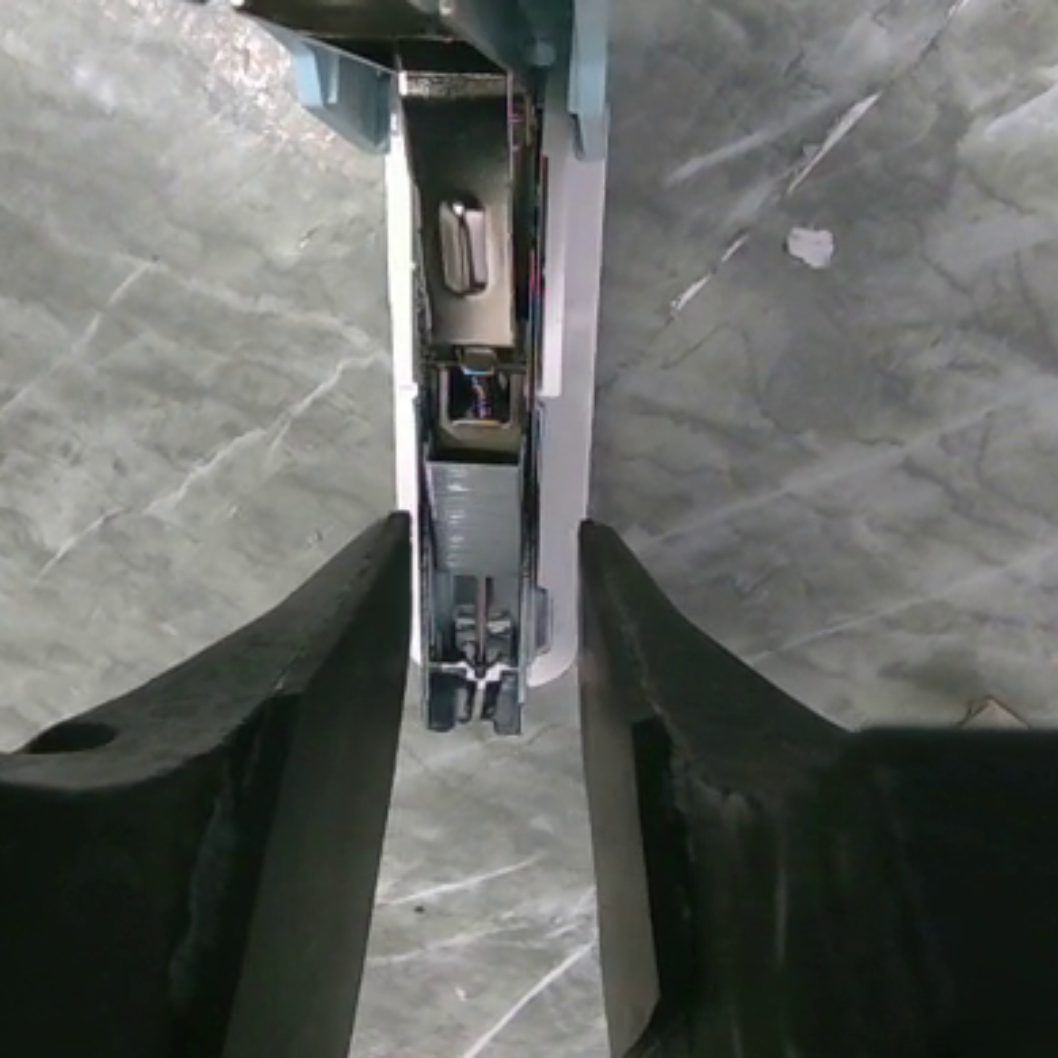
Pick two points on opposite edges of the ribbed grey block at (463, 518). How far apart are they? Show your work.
True size ≈ 1.2 cm
Endpoints: (432, 518), (519, 518)
Size in the image = 519 - 432 = 87 px
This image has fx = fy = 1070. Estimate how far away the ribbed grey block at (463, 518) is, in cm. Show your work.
Distance = focal length × true size / size in the image = 1070 × 1.2 / 87 = 14.8 cm
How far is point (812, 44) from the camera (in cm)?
14.2
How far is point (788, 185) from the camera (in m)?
0.150
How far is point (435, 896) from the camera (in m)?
0.216
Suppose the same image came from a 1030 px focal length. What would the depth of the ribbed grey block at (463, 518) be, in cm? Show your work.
Distance = focal length × true size / size in the image = 1030 × 1.2 / 87 = 14.2 cm
